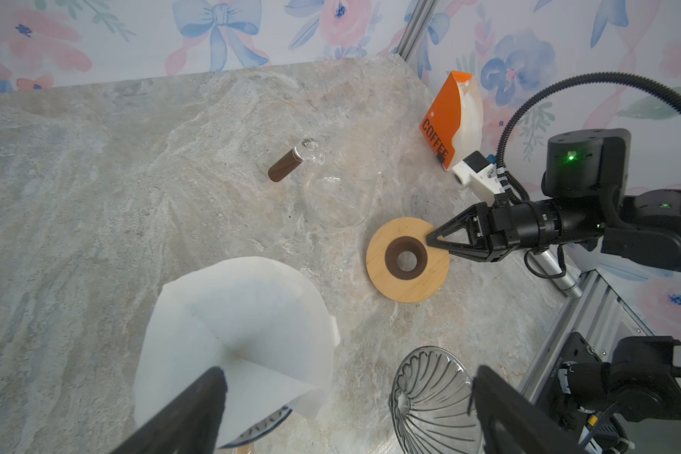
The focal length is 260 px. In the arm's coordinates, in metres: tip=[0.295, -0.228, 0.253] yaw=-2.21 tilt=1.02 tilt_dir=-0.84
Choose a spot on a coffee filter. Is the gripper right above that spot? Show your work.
Coffee filter: at (235, 315)
Spot straight below the gripper: (311, 384)
Gap right in the image ≈ -0.052 m
Gap up in the image ≈ 0.043 m
Image right, in the arm's axes = (cos(yaw), sin(yaw)) = (cos(-2.21), sin(-2.21)) = (-0.597, -0.803)
Image up, in the arm's axes = (-sin(yaw), cos(yaw)) = (0.803, -0.597)
Move = gap right · image right + gap up · image up = -0.052 · (-0.597, -0.803) + 0.043 · (0.803, -0.597) = (0.066, 0.016) m
New position = tip + move = (0.295, -0.228) + (0.066, 0.016) = (0.361, -0.212) m
Distance to move = √(0.066² + 0.016²) = 0.068 m
Lined up (within 0.02 m)? 0.068 ≥ 0.02, so no
